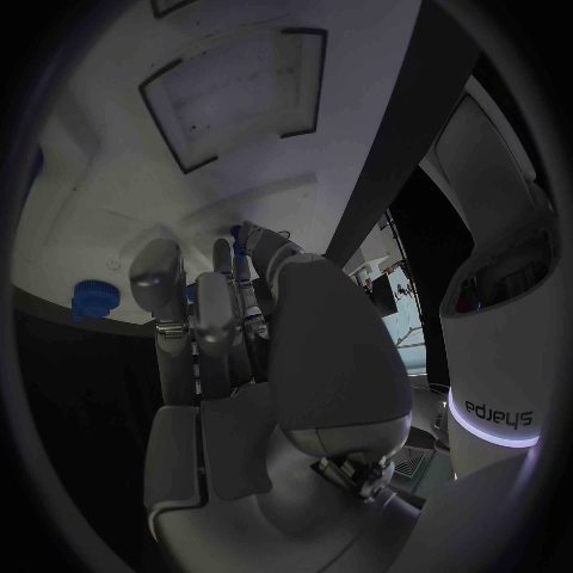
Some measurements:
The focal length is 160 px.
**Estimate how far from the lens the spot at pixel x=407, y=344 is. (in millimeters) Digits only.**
2812

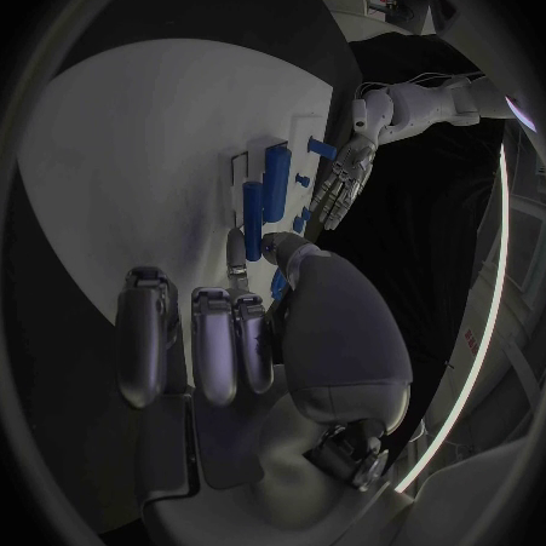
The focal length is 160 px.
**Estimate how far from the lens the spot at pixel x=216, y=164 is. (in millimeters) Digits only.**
106

